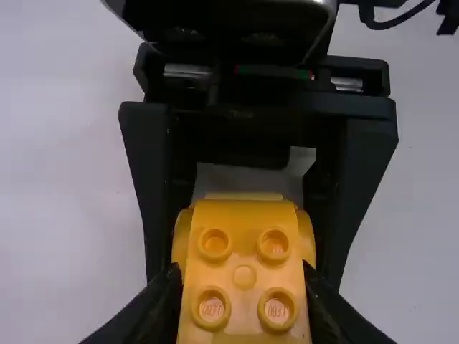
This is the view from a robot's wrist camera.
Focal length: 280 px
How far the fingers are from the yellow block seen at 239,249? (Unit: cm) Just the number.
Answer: 1.8
